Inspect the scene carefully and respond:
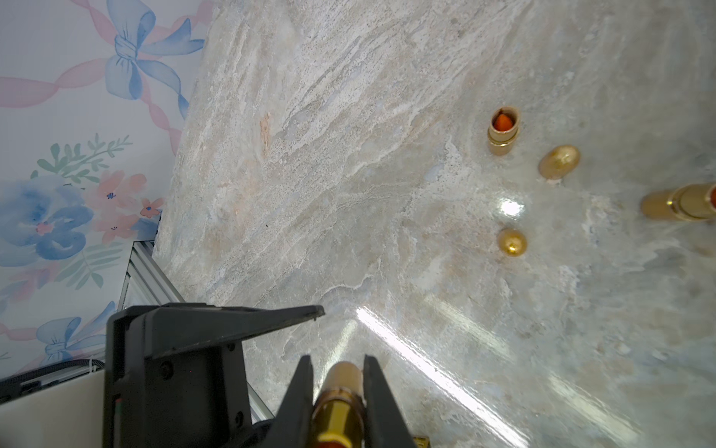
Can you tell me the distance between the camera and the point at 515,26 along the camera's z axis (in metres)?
0.217

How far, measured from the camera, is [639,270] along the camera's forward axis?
0.609 ft

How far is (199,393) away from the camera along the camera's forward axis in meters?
0.130

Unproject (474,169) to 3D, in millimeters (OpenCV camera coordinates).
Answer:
(100, -44, 230)

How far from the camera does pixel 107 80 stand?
382mm

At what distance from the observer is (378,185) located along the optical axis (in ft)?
0.882

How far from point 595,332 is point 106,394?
0.296 meters

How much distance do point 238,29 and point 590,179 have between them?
0.452 m

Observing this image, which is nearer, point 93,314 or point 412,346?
point 412,346

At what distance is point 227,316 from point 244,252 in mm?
266

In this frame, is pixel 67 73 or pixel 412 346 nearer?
pixel 412 346

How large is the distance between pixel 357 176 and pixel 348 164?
18mm

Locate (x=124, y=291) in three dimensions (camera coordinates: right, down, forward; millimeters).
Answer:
(-517, 139, 536)

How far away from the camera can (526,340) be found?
0.699 feet

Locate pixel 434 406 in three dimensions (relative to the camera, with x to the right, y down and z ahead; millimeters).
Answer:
(71, 158, 243)

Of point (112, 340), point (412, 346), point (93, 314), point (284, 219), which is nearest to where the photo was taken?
point (112, 340)

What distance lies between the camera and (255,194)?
0.352m

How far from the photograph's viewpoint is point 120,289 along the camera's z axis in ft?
1.786

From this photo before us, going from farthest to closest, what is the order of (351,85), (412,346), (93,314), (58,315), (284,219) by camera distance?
1. (93,314)
2. (58,315)
3. (284,219)
4. (351,85)
5. (412,346)

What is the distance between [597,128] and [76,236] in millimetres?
732

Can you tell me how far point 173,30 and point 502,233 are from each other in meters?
0.578

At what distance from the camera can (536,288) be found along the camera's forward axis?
0.690 ft
